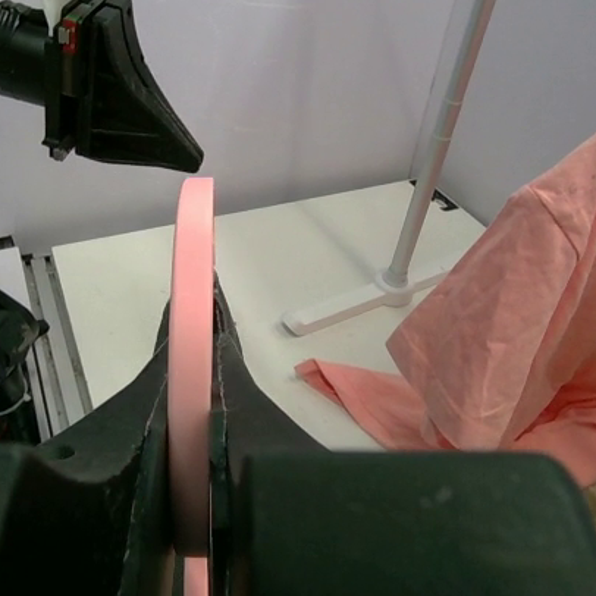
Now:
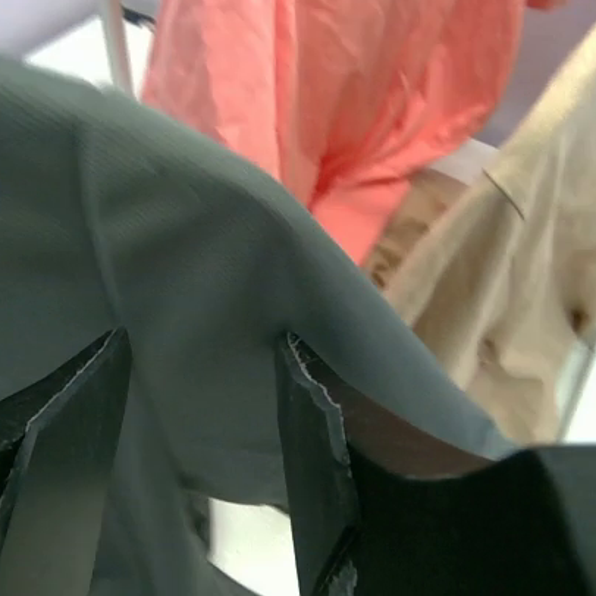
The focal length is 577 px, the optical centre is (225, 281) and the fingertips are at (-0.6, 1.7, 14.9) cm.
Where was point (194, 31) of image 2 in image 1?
[500, 268]
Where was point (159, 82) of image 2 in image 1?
[454, 288]
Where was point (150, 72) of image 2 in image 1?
[449, 276]
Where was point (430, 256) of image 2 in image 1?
out of view
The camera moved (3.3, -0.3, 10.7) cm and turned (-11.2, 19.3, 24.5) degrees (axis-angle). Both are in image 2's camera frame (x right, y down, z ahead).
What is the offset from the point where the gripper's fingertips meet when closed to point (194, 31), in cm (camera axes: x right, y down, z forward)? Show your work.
In image 1: (500, 268)
Lens distortion: small
Corrected for the turn = (500, 268) rotated by (11.2, -19.3, -24.5) degrees = (247, 93)
Parallax in y = 93 - 31 = 62 px
Pixels from centre = 93 - 281 = -188 px
Depth = (focal length × move down - pixels from centre × move ahead) / parallax = (577 × (-0.3) - (-188) × 10.7) / 62 = (-173.1 - (-2011.6)) / 62 = 1838.5 / 62 = 29.7 cm
Right of the camera = (x - centre x) × depth / focal length = (194 - 225) × 29.7 / 577 = -1.6 cm
Down from the camera = (y - centre y) × depth / focal length = (31 - 281) × 29.7 / 577 = -12.9 cm
Offset = (right, down, depth) - fingertips = (-1.6, -12.9, 29.7) - (-0.6, 1.7, 14.9) = (-1.0, -14.6, 14.8) cm
Between the fingers? no
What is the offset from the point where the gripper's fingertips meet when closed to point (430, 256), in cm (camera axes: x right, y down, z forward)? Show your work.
In image 1: out of view, so can't triangulate
Depth by eye ≈ 26.6 cm
Right of the camera = (x - centre x) × depth / focal length = (430 - 225) × 26.6 / 577 = 9.5 cm
Down from the camera = (y - centre y) × depth / focal length = (256 - 281) × 26.6 / 577 = -1.2 cm
Offset = (right, down, depth) - fingertips = (9.5, -1.2, 26.6) - (-0.6, 1.7, 14.9) = (10.1, -2.9, 11.7) cm
Between the fingers? no
